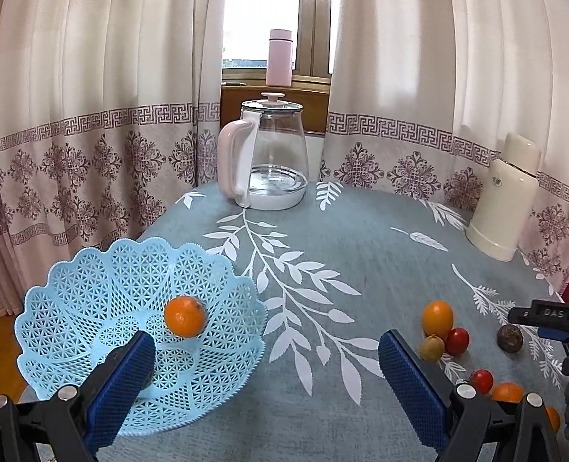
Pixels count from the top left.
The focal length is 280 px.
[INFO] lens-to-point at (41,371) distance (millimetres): 125
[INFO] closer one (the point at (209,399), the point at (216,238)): point at (209,399)
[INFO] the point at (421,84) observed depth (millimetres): 555
